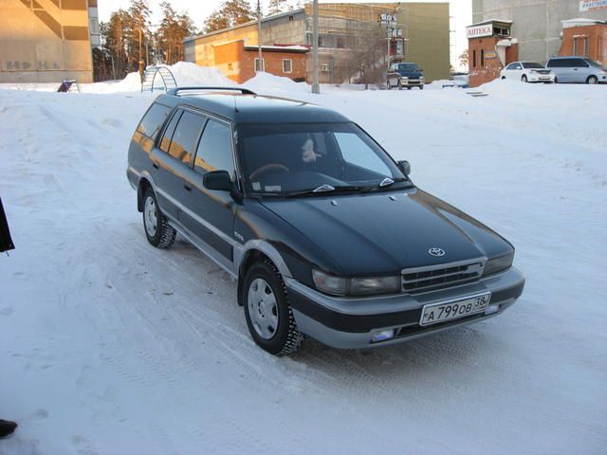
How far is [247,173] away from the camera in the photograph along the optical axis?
4.79 m

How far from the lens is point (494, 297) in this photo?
4121mm

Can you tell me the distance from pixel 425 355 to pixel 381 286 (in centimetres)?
88

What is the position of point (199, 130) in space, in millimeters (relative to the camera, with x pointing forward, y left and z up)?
(5648, 970, 908)

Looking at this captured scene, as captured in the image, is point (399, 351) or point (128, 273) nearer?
point (399, 351)

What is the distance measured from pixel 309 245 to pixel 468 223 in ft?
4.74

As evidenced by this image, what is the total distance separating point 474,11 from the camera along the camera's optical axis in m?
50.5

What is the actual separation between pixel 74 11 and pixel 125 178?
39645mm

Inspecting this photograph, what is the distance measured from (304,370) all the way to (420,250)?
1.11 meters

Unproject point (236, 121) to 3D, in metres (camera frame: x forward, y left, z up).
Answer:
(5.14, 0.57, 0.90)

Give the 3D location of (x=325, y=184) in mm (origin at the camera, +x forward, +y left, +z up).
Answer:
(4840, -178, 345)

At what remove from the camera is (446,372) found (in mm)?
4105

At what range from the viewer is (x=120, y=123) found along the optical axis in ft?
46.4

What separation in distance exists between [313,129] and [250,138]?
0.63 metres

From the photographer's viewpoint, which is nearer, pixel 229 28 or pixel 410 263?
pixel 410 263

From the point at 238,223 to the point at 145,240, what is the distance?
2741 millimetres

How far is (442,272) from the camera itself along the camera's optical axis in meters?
3.94

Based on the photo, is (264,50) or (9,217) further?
(264,50)

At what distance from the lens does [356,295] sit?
147 inches

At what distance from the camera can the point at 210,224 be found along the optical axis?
5.11m

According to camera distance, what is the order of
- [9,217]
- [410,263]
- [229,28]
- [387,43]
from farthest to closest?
[229,28]
[387,43]
[9,217]
[410,263]

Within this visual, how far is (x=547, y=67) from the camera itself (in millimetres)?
32188

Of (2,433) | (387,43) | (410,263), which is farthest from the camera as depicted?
(387,43)
